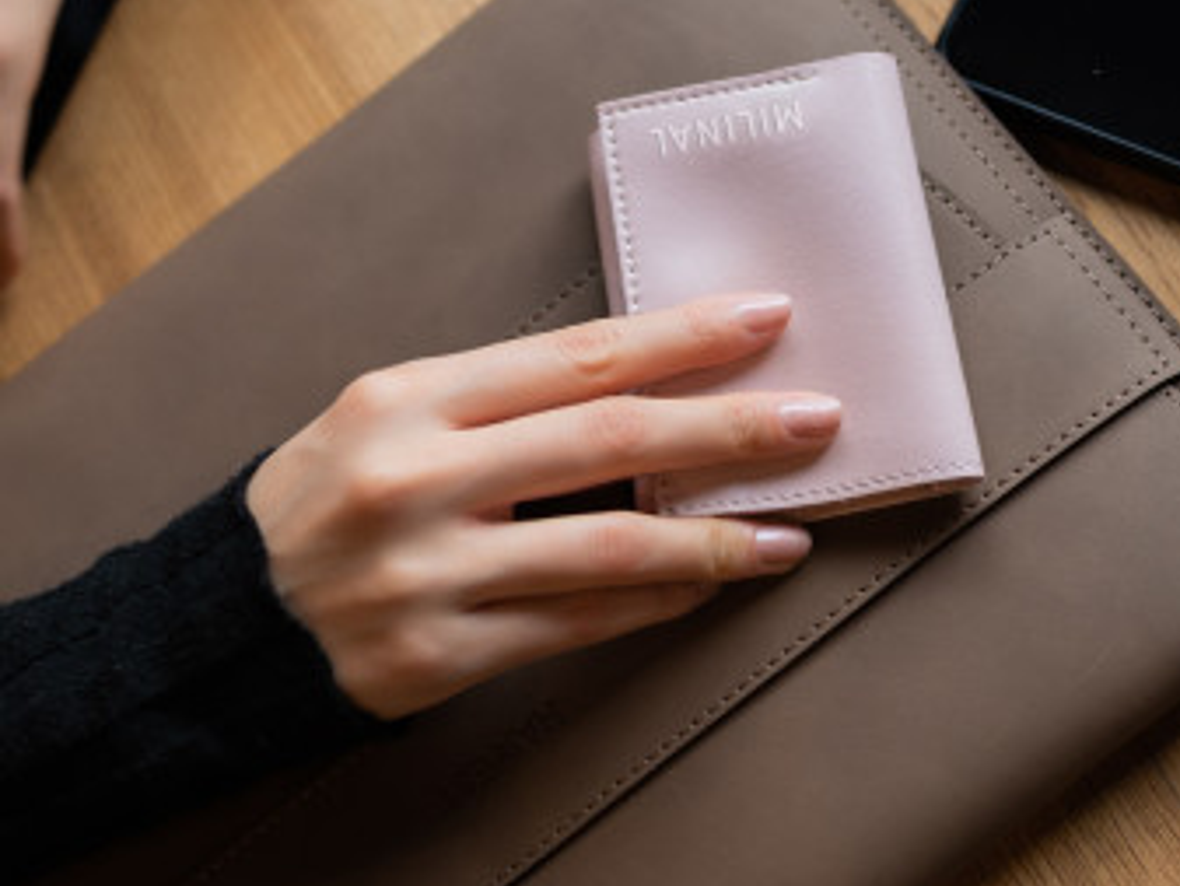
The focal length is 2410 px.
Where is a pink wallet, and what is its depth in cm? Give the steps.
Location: (807, 243)
Opposite edges: (709, 85), (898, 499)
Size in pixels = √((898 - 709)² + (499 - 85)²) = 455 px
True size ≈ 11.8 cm
Depth = focal length × true size / size in pixels = 2410 × 11.8 / 455 = 62.5 cm
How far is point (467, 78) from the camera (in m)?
0.679
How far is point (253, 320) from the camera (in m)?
0.666
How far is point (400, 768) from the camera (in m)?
0.629
